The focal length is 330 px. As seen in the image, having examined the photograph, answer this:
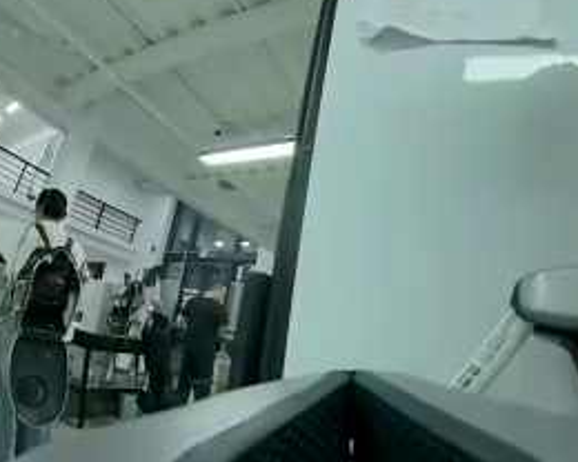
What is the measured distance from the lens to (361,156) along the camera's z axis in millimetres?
266

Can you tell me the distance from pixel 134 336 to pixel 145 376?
17.41 inches

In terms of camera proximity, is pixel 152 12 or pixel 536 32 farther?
pixel 152 12

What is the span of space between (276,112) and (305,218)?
2602mm

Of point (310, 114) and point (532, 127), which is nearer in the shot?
point (532, 127)

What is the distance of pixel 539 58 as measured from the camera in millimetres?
220

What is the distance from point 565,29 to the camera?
21.4cm

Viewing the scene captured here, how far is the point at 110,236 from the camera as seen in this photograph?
3.953 m

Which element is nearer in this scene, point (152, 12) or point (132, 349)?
point (152, 12)

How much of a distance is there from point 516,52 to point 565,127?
90 mm

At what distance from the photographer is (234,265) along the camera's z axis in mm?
3578

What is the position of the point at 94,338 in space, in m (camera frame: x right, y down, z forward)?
(-1.793, 0.980, 2.906)

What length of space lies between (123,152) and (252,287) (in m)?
3.493

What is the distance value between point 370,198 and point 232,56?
2.297 m

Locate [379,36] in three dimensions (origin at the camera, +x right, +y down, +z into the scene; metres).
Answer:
(0.086, -0.199, 0.301)

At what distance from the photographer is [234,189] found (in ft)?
11.223

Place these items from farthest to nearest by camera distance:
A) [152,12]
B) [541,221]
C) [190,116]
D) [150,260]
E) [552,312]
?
[150,260], [190,116], [152,12], [541,221], [552,312]

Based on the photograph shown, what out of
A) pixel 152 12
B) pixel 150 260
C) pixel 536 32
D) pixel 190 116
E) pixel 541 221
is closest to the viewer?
pixel 541 221

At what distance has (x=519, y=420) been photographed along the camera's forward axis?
6.1 cm

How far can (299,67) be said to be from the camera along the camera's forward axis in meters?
2.167

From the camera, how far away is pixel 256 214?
3457 millimetres

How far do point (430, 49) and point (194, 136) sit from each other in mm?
3217

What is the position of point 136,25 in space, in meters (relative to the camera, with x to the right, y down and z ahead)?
(-1.078, -1.359, 2.013)
